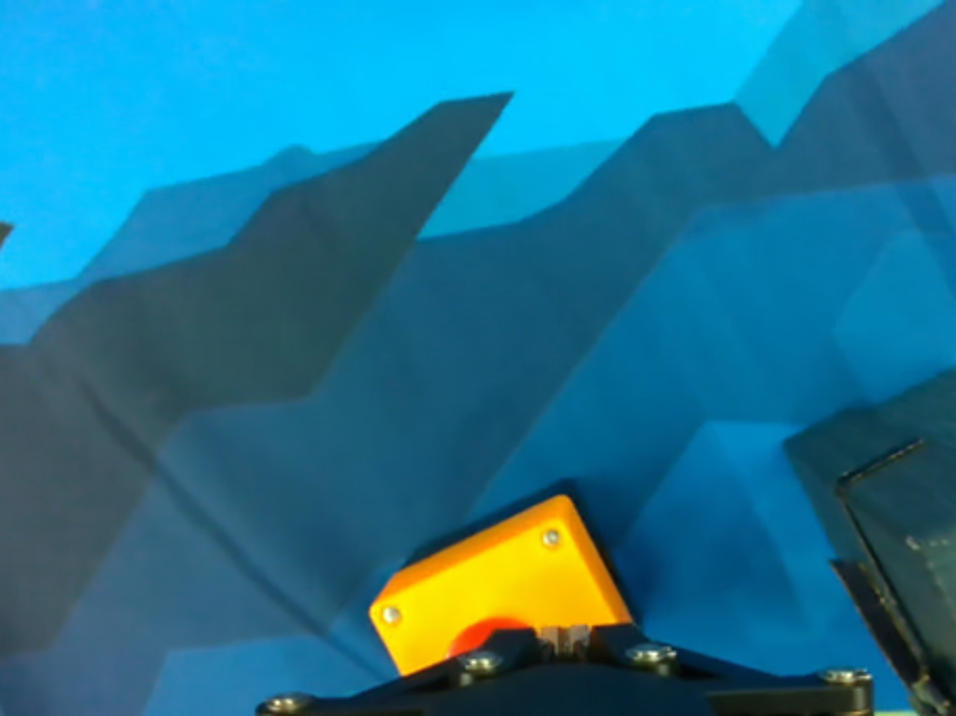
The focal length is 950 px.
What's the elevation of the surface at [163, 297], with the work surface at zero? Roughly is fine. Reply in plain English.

Its height is 0 mm.

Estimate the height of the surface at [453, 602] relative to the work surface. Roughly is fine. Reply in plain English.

Its height is 65 mm.

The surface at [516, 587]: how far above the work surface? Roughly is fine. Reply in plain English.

It's 65 mm up.

